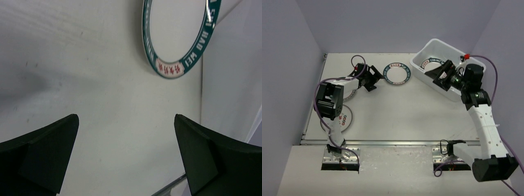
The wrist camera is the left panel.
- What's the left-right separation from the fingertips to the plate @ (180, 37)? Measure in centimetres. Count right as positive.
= 8.8
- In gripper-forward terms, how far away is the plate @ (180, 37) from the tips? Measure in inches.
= 6.8
